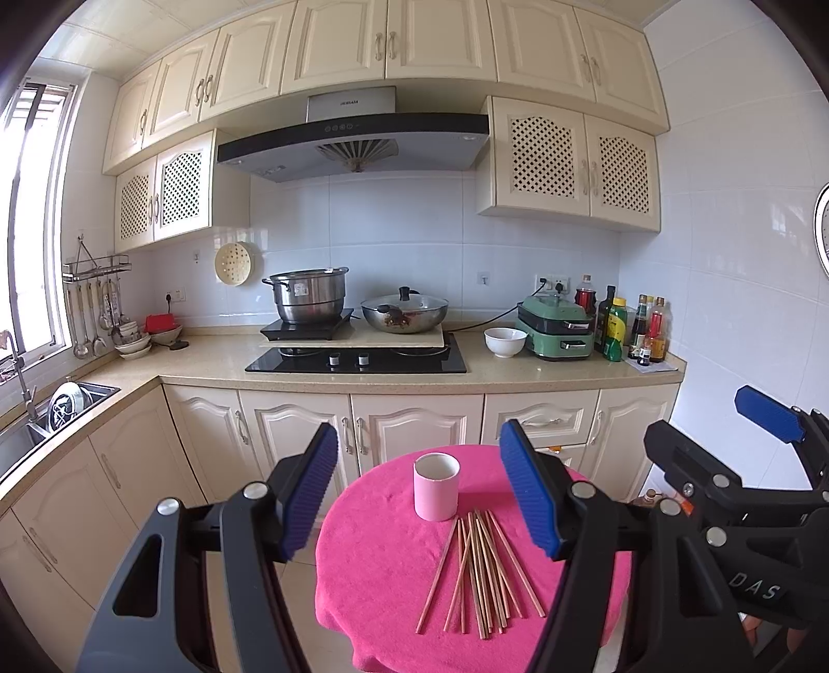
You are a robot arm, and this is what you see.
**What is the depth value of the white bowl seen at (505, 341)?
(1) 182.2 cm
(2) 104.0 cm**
2

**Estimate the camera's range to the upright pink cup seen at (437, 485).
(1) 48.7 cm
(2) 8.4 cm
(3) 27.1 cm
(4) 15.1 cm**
1

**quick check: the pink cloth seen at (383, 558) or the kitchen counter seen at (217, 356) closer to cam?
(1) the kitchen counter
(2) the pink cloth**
2

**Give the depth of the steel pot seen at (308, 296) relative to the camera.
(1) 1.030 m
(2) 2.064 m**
1

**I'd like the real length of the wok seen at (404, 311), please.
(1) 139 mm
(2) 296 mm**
2

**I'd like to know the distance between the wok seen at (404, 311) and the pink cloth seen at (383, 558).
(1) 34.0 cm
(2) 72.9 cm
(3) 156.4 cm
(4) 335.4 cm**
2

